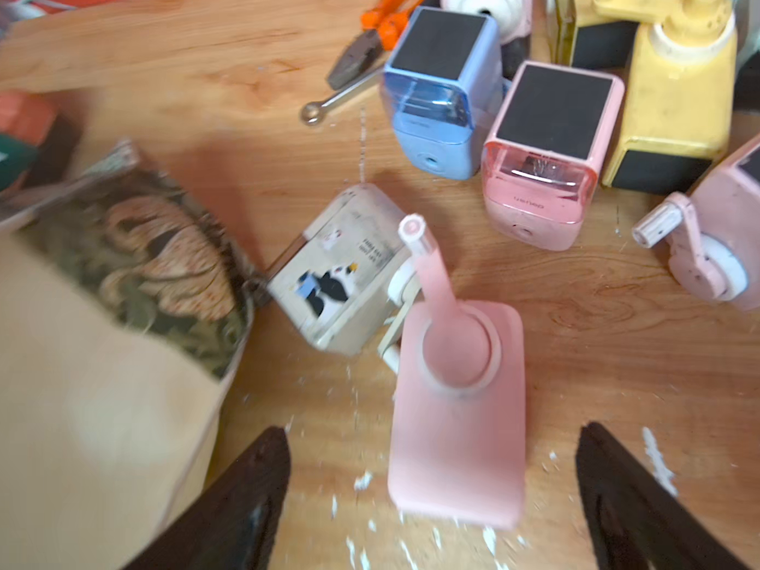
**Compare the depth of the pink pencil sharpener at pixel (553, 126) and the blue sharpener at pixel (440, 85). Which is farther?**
blue sharpener

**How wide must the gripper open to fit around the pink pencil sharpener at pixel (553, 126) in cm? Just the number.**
5.3

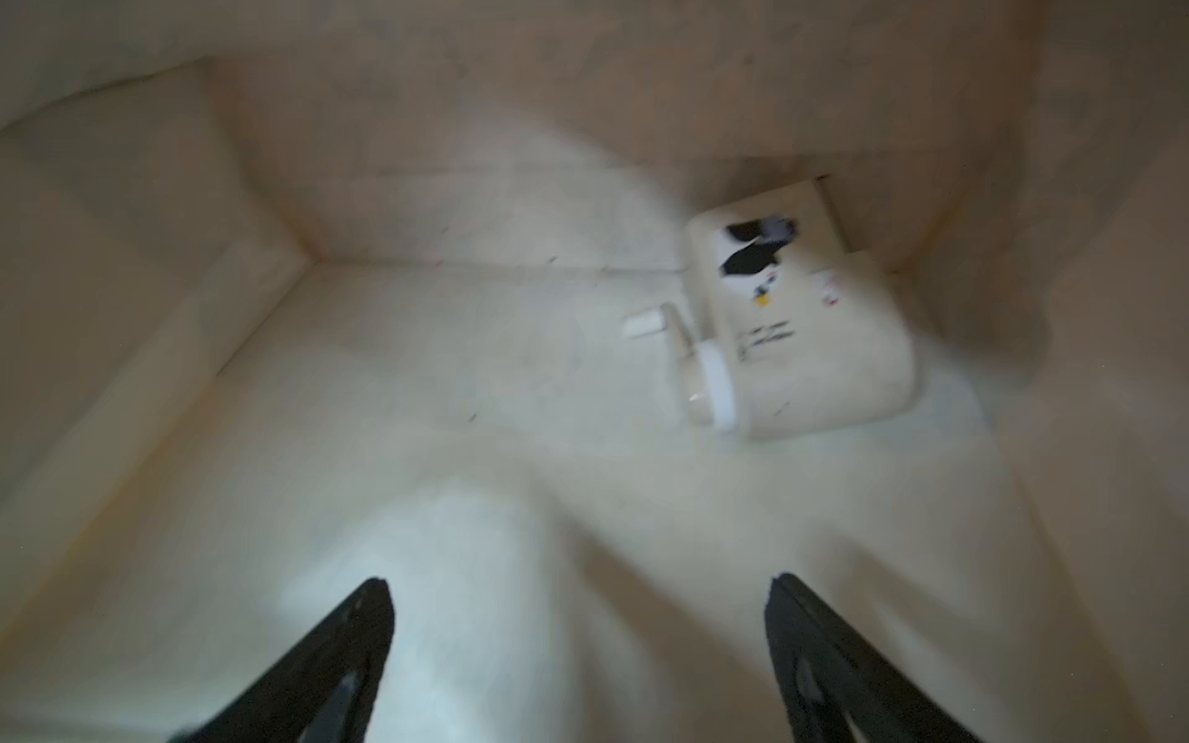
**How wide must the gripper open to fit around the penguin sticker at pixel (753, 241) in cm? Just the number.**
2.5

